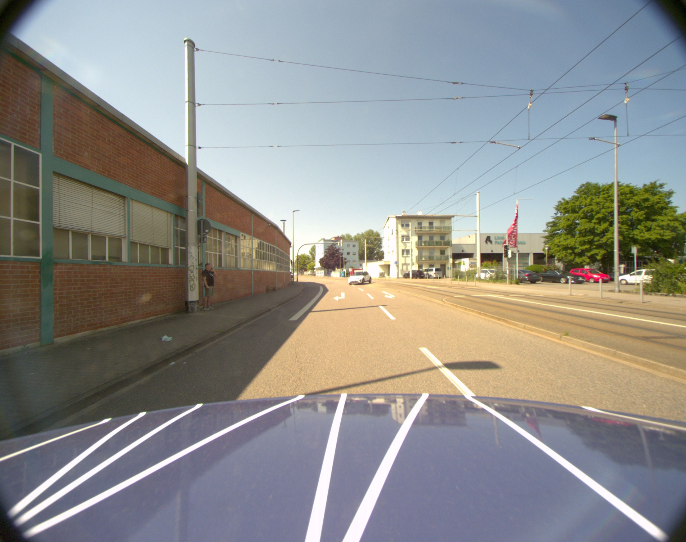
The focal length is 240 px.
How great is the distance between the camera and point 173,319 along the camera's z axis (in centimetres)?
772

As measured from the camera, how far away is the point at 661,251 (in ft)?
84.5

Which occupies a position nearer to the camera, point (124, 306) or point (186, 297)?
point (124, 306)

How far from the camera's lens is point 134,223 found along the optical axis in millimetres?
6522

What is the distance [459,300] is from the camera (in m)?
12.1

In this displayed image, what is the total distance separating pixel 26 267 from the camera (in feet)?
14.1

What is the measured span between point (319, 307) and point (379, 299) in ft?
12.8

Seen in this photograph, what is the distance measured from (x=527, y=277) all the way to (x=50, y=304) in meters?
30.4

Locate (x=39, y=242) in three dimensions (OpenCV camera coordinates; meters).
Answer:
(-5.64, -0.58, 4.45)

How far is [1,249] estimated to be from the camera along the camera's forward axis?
12.9ft

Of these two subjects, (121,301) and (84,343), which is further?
(121,301)

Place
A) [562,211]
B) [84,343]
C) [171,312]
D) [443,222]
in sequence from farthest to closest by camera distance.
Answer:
[443,222] → [562,211] → [171,312] → [84,343]

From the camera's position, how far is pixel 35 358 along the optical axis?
434 cm

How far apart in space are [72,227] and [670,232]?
43.2 metres

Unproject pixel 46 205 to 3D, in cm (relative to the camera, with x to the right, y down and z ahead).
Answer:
(-570, -131, 461)

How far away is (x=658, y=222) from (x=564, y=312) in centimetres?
2990

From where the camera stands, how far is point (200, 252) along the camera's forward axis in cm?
844

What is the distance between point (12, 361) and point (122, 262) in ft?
9.08

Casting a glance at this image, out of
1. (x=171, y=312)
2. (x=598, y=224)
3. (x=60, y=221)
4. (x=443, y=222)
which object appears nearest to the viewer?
(x=60, y=221)

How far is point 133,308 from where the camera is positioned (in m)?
6.42

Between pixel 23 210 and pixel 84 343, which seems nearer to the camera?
pixel 23 210

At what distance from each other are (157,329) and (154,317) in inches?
31.2

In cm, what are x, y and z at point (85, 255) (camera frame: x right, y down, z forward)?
(-576, -41, 536)
